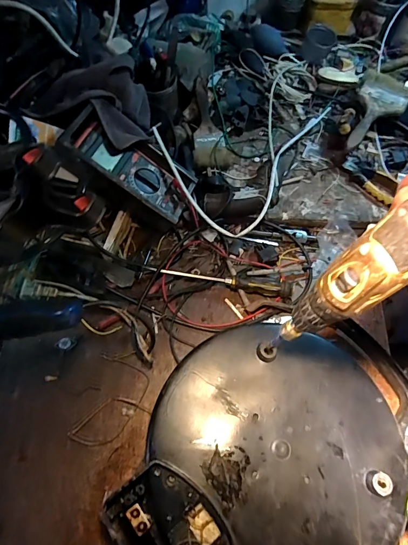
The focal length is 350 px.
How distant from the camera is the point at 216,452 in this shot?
1.347ft

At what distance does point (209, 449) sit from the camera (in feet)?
1.35

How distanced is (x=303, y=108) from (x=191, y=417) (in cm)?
62.2

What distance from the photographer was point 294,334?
0.39 meters

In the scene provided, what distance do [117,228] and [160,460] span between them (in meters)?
0.34

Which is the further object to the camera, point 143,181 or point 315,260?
point 315,260

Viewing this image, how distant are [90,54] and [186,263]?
1.303ft

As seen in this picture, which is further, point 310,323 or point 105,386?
point 105,386

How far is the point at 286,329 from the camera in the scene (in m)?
0.39

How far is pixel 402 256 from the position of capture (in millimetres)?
239

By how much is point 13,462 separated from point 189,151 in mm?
551

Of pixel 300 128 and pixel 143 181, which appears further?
pixel 300 128

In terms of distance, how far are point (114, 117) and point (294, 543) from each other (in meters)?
0.60

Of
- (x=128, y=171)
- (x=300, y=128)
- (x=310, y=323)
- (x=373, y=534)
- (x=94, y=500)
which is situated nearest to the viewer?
(x=310, y=323)

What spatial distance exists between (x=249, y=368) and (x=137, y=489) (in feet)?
0.62

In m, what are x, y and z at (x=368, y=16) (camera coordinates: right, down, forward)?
(0.360, -0.558, 0.767)

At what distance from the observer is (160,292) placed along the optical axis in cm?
55.7

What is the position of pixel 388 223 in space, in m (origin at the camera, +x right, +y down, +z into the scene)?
(0.129, -0.035, 0.246)

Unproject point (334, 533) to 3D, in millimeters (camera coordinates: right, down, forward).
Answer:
(142, 285, 383)

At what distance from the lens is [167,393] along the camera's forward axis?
1.449 feet

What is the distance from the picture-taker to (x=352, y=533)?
15.14 inches

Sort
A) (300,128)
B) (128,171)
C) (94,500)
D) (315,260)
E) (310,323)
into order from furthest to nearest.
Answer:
(300,128) > (315,260) > (128,171) > (94,500) > (310,323)

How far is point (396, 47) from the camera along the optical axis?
0.80 metres
